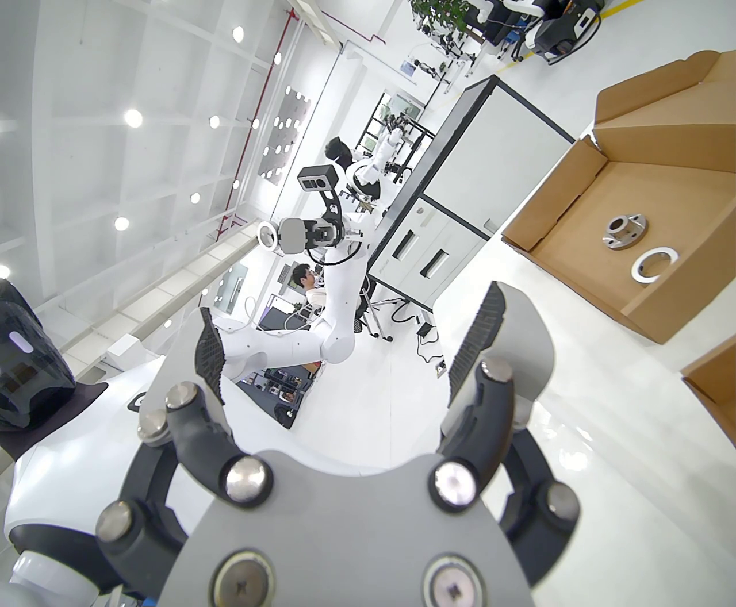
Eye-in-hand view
the spot at pixel (647, 334) range from camera: 259 mm
nearer the camera, the spot at pixel (253, 365) or the spot at pixel (483, 381): the spot at pixel (483, 381)
direct distance the spot at pixel (361, 431)–the spot at pixel (539, 210): 2528 mm
farther object (the spot at pixel (533, 65) | the spot at pixel (518, 331)): the spot at pixel (533, 65)
